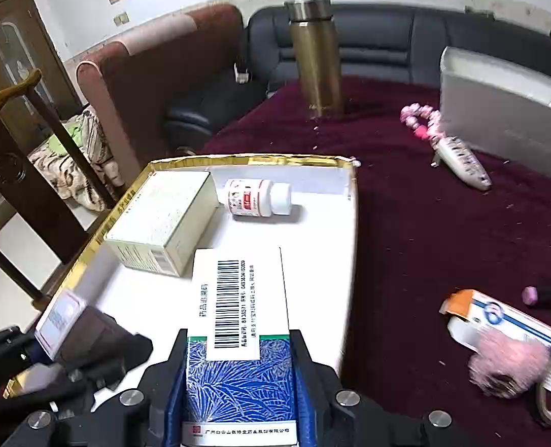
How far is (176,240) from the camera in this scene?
0.824 ft

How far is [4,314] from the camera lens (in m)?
1.237

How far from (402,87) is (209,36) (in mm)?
1209

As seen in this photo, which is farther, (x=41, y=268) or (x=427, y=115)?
(x=41, y=268)

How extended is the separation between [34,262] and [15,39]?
2.184m

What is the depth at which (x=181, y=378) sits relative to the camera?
8.1cm

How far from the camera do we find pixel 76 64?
2274 mm

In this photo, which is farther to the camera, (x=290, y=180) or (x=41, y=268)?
(x=41, y=268)

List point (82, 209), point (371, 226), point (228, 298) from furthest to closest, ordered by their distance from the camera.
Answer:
point (82, 209), point (371, 226), point (228, 298)

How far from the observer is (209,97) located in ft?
4.180

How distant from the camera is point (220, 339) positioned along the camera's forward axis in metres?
0.093

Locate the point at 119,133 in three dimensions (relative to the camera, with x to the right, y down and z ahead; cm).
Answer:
(-63.6, -39.6, 115.7)

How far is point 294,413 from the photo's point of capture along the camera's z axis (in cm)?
7.9

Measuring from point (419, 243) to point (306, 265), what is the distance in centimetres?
10.6

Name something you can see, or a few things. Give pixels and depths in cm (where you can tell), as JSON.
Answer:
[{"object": "orange-and-white carton", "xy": [502, 324]}, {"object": "maroon tablecloth", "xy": [431, 243], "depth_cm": 25.7}, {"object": "blue-and-white medicine carton", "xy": [239, 329], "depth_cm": 9.6}, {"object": "gold thermos", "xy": [317, 61], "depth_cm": 40.3}, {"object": "pink fuzzy ball", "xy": [507, 367]}]

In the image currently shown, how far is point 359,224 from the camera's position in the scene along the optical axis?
287 millimetres

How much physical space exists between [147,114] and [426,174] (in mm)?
1194

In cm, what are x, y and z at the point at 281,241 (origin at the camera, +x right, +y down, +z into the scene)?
(0.6, 1.6, 28.0)
